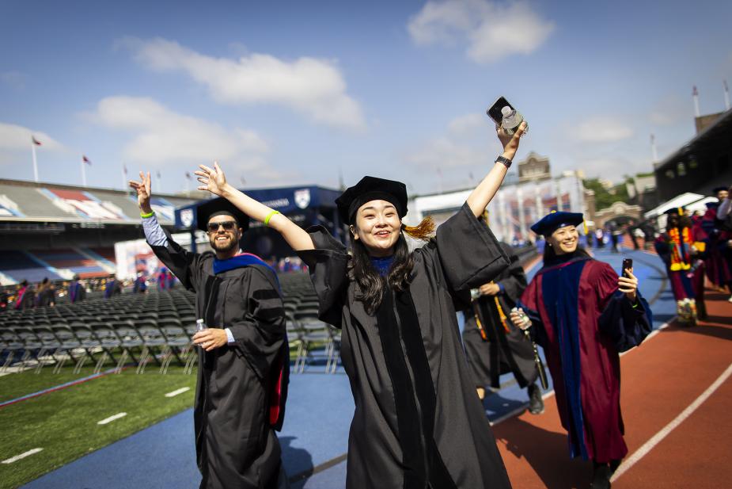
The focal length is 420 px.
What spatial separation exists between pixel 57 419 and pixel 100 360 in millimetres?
2992

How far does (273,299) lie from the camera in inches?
111

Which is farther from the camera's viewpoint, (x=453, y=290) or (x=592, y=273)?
(x=592, y=273)

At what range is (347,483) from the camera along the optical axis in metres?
1.62

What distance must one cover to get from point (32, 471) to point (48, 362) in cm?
549

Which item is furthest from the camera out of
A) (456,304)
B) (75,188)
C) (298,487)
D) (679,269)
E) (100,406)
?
(75,188)

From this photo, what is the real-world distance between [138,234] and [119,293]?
23.3 m

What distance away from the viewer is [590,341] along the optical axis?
272 centimetres

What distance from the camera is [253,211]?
1.84 meters

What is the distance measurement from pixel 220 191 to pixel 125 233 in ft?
145

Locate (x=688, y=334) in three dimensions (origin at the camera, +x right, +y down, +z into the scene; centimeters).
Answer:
(492, 136, 641)

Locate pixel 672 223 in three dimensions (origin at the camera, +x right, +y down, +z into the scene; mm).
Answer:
(5069, -354, 6953)

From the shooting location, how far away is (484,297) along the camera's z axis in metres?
4.36

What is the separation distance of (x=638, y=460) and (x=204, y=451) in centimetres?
309

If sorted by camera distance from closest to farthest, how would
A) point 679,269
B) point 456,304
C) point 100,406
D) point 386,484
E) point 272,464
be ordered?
1. point 386,484
2. point 456,304
3. point 272,464
4. point 100,406
5. point 679,269

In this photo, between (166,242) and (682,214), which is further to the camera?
(682,214)

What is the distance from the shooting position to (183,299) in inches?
480

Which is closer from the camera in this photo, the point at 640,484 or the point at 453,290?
the point at 453,290

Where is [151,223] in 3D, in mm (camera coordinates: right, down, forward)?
(-1532, -153, 3000)

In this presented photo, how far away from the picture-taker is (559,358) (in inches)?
115

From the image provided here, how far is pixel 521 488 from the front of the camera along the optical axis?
2.97 meters

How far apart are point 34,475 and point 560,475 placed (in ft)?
14.4

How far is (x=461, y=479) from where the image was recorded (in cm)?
150
